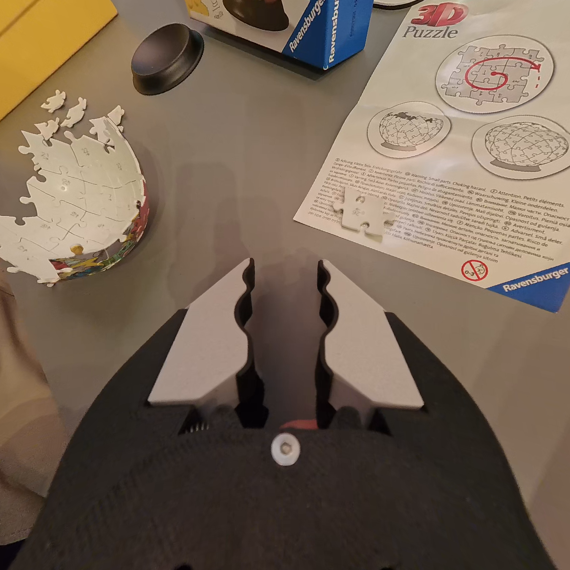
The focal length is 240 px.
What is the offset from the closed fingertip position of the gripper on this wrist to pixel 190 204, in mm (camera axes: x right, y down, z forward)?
(-80, -53, 48)

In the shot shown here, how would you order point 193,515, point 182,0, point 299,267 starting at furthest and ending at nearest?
1. point 182,0
2. point 299,267
3. point 193,515

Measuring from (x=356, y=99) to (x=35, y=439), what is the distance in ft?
1.157

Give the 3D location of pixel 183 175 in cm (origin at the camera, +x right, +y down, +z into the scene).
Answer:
(-9.0, -9.7, 21.3)

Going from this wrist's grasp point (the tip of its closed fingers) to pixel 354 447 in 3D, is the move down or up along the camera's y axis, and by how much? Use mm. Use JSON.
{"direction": "down", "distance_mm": 49}

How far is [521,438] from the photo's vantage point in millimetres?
107

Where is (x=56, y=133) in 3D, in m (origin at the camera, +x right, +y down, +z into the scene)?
(-0.275, -0.182, 0.288)

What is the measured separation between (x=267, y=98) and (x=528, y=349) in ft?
0.831

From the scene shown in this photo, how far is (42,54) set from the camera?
315 millimetres

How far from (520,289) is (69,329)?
31.2 cm

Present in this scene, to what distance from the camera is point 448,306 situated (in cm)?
13.0

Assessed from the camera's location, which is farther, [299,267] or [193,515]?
[299,267]

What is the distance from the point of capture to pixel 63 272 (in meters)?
0.140

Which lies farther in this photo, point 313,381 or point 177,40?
point 177,40

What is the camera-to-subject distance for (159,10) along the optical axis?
301 mm

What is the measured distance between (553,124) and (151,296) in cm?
28.4

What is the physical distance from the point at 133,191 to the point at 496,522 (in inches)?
10.38

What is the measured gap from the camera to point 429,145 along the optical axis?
0.513ft

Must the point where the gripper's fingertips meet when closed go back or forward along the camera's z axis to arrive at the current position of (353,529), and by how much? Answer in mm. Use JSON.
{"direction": "back", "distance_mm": 113}

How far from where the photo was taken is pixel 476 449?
54mm

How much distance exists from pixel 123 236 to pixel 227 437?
15.1 cm

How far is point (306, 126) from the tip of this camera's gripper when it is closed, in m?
0.118

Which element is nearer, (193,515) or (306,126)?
(193,515)

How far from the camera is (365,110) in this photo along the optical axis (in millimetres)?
178

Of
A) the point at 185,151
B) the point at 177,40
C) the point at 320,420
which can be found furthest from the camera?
the point at 177,40

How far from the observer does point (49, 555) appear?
39 mm

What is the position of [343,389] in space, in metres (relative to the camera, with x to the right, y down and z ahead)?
(0.017, 0.030, 0.068)
